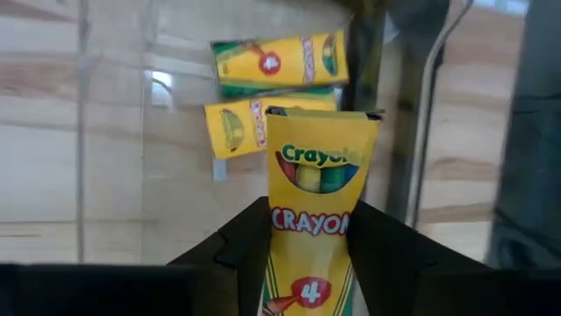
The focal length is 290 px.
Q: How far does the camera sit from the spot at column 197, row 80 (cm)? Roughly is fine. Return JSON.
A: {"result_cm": 20}
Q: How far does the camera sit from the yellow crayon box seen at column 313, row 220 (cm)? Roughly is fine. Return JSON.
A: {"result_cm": 9}
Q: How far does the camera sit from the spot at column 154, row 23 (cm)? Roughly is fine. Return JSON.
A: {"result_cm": 19}
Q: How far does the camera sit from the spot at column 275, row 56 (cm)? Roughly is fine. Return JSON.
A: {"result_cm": 19}
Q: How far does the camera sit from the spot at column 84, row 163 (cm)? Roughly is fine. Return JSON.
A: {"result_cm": 19}
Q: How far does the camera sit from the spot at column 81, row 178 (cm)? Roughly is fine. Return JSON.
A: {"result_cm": 19}
